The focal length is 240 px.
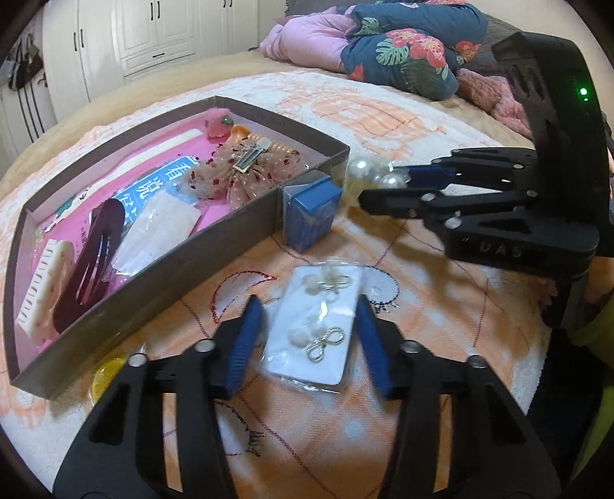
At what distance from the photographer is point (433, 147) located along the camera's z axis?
0.871 feet

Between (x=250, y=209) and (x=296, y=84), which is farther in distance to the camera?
(x=296, y=84)

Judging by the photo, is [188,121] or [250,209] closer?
[250,209]

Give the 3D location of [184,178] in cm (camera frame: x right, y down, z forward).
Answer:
(-10.0, -5.4, 16.9)

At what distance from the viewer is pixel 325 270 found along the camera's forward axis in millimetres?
124

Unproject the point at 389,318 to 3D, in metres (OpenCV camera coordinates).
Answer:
(0.045, 0.040, 0.118)

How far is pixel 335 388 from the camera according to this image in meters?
0.093

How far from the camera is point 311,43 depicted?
1.929ft

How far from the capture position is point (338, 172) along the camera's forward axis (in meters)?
0.171

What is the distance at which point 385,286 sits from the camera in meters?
0.132

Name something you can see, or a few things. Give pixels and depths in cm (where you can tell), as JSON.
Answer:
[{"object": "clear bag", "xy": [321, 330]}, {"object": "small blue box", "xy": [311, 209], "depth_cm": 12.4}, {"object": "brown tray", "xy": [154, 284], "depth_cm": 9.8}]

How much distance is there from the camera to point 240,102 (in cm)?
23.8

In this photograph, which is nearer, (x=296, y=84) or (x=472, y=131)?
(x=472, y=131)

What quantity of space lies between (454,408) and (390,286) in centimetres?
8.5

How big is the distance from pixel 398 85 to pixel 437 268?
0.621 metres

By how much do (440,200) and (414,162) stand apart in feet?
0.488

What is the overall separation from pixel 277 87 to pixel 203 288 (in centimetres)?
43.6

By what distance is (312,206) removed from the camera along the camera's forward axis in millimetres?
124
